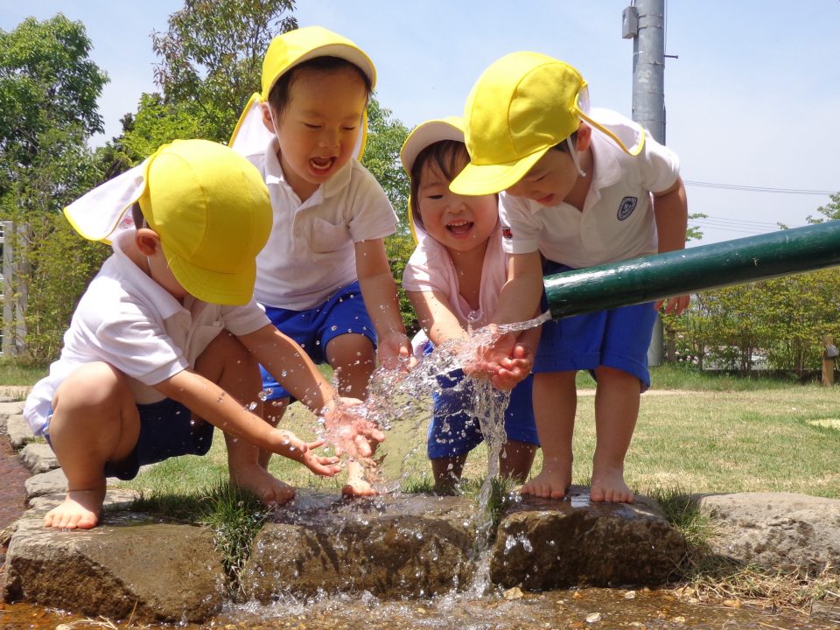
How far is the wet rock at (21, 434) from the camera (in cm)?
473.0
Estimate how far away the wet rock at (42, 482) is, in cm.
331.6
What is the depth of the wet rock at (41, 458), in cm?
410.9
